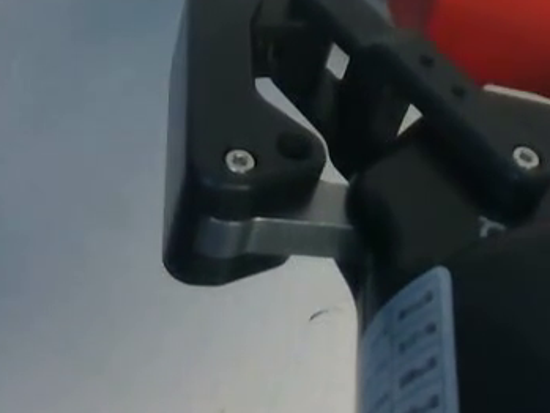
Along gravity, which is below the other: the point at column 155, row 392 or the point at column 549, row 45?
The point at column 155, row 392
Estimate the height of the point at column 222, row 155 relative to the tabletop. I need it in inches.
5.3 in
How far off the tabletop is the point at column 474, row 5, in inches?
2.1 in
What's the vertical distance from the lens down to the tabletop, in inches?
9.8 in
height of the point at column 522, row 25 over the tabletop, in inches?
2.1 in
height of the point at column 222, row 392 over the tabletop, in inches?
0.0 in
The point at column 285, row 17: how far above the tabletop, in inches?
3.4 in
